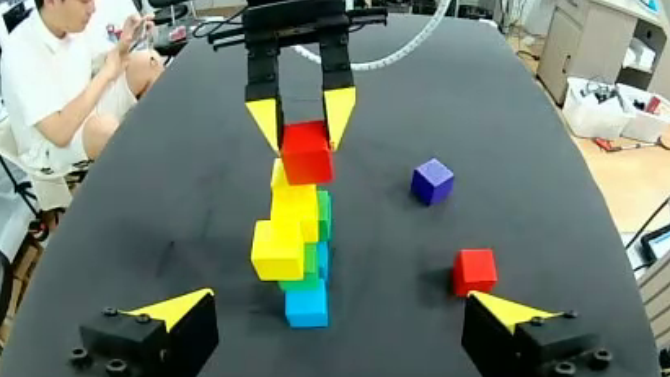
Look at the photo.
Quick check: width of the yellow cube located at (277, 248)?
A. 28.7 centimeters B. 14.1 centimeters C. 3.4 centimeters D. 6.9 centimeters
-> C.
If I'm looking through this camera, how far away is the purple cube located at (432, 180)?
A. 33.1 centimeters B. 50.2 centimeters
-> A.
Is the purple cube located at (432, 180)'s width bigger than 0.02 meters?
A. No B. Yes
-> B.
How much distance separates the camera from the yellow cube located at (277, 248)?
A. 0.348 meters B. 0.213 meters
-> B.
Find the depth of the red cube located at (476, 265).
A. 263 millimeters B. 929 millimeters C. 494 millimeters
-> A.
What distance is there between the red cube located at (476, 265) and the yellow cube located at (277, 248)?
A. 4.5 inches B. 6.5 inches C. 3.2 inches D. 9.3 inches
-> B.
